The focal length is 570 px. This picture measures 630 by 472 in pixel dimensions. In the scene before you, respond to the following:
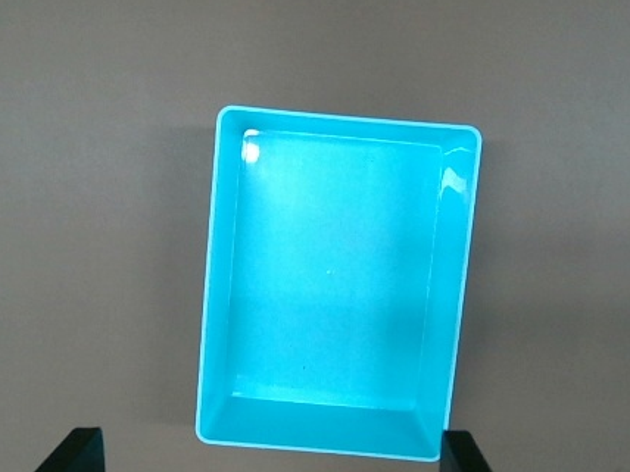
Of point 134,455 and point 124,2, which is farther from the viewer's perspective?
point 134,455

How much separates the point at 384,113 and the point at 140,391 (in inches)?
16.25

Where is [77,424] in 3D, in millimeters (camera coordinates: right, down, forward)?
(-272, 216, 642)

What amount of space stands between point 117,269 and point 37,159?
147 millimetres

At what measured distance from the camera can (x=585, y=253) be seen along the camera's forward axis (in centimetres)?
63.4

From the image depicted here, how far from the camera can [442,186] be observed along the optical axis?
623mm

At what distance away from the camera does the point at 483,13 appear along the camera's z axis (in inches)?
24.09

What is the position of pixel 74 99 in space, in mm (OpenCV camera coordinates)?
(-260, -148, 613)

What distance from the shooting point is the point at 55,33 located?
0.607 meters

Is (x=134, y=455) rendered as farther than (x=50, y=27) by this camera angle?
Yes

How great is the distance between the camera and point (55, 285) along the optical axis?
62.9 cm

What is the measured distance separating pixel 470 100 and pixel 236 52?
0.257 metres

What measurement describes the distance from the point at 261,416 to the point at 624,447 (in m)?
0.422

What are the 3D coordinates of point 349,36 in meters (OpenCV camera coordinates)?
(0.037, -0.213, 0.612)

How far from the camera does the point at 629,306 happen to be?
64.0 cm

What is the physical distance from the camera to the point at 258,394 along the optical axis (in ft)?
2.109

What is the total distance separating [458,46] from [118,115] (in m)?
0.373

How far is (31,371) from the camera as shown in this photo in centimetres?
63.6

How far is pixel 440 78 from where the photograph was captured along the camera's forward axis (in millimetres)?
617

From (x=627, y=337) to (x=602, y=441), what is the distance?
0.410ft
